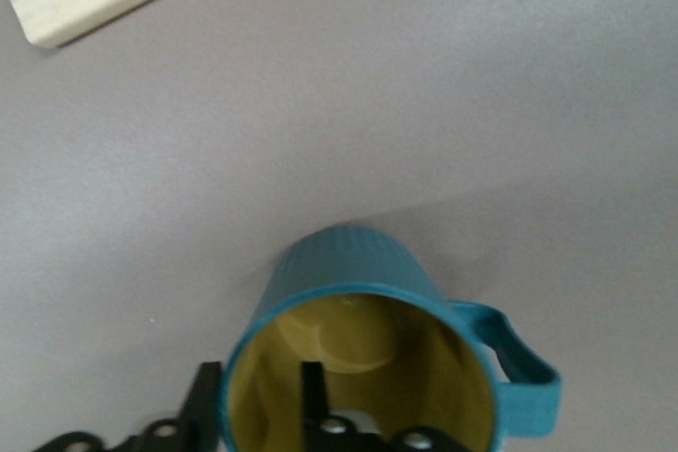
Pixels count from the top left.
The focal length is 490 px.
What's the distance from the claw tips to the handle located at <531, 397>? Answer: It's 0.086 m.
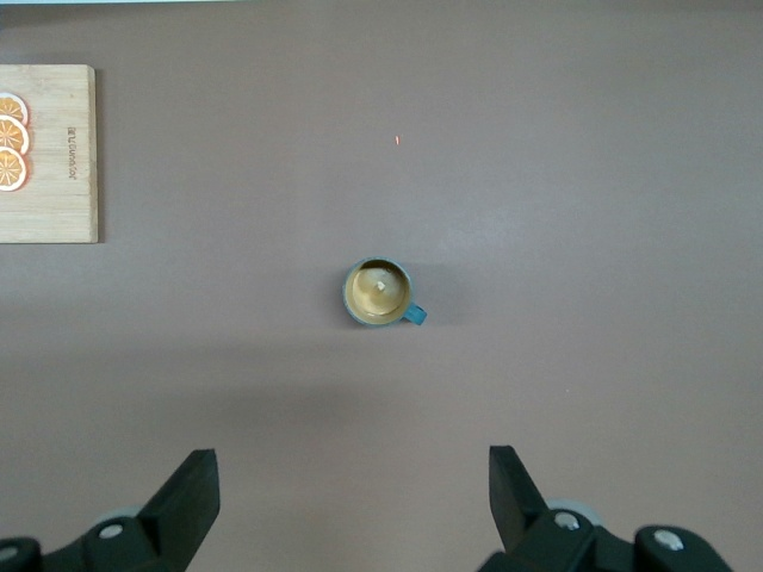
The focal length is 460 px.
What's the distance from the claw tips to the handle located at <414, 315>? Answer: It's 0.446 m.
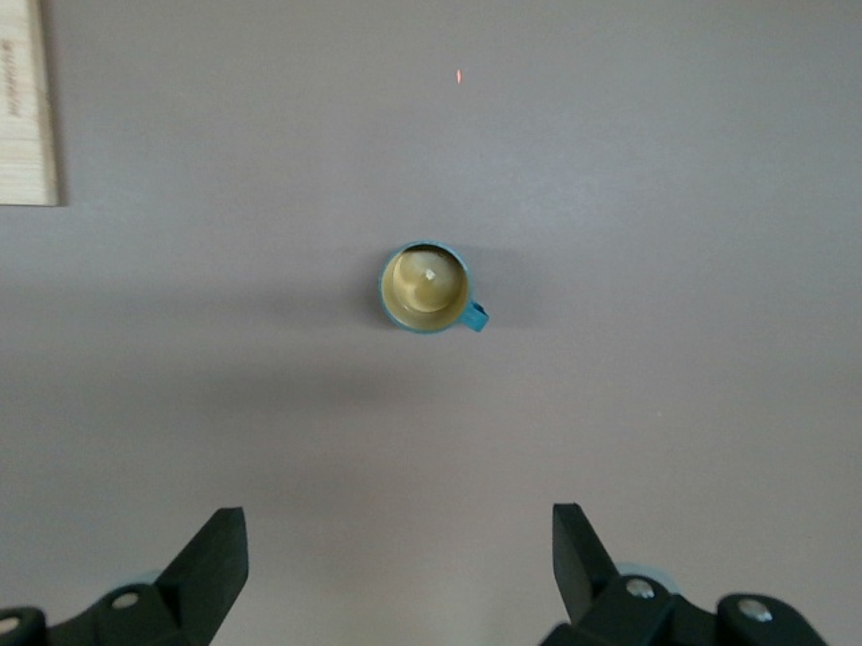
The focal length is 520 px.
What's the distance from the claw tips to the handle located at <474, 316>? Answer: It's 0.374 m.
